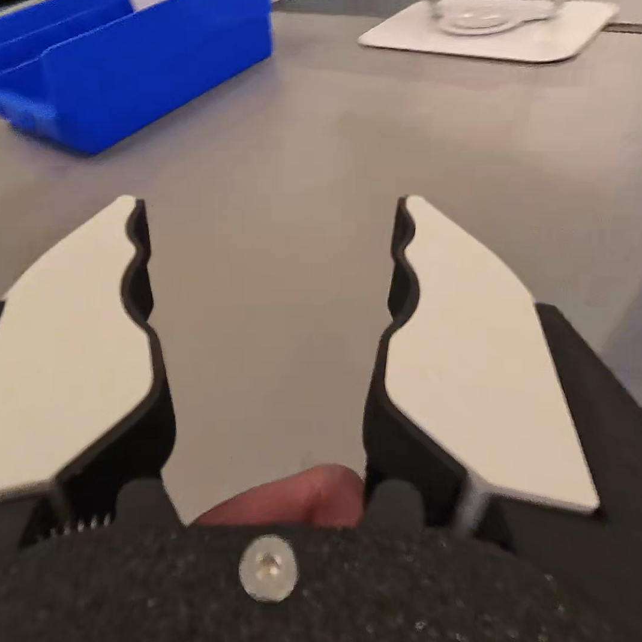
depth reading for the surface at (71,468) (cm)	6.4
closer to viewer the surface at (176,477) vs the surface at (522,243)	surface at (176,477)
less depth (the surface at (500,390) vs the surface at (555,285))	surface at (500,390)
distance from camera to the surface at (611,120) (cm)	34.7
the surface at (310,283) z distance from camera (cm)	27.2
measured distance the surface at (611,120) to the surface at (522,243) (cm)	15.7
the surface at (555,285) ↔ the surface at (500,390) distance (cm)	19.8
